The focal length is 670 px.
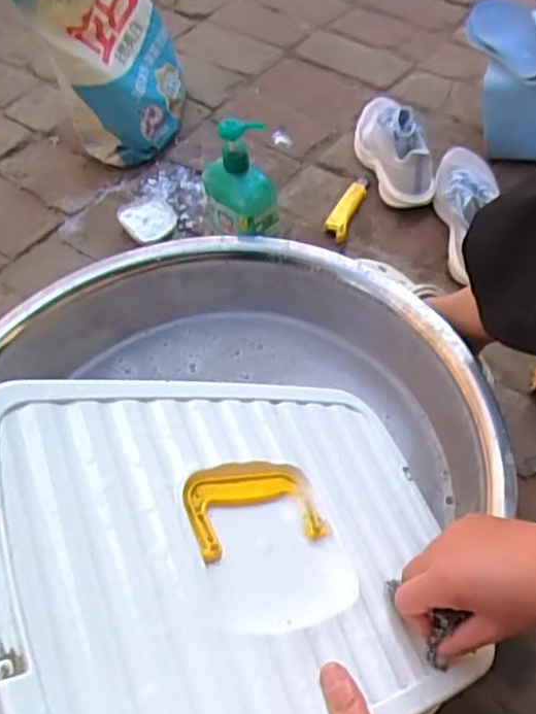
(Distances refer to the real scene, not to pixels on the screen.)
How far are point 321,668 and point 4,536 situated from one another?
0.208 m

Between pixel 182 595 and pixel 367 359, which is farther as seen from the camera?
pixel 367 359

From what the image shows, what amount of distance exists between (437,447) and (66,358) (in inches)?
18.84

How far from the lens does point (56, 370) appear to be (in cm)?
87.5

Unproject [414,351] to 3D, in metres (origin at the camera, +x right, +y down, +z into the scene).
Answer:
(0.175, -0.006, 0.786)

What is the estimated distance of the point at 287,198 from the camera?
3.689 ft

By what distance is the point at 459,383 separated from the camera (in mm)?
711

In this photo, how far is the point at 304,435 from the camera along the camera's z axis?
570 millimetres

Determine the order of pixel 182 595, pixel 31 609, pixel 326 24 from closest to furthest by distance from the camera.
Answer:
pixel 31 609, pixel 182 595, pixel 326 24

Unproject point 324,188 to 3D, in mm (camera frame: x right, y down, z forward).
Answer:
(97, -292, 1142)

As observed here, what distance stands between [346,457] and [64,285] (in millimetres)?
439

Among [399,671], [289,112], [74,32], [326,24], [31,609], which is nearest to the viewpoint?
[31,609]

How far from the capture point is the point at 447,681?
0.477 m

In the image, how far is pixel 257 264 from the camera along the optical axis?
866 millimetres

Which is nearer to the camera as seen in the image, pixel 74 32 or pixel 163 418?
pixel 163 418

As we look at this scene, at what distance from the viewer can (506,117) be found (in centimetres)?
104.3

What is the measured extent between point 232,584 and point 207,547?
2.8cm

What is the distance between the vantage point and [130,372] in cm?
87.9

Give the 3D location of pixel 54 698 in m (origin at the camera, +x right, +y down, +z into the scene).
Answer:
(-0.102, 0.163, 0.335)

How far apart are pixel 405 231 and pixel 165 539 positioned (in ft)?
2.492

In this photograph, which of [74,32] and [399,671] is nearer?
[399,671]

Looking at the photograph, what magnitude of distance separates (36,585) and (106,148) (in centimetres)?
99.0

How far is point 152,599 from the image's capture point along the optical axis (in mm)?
398
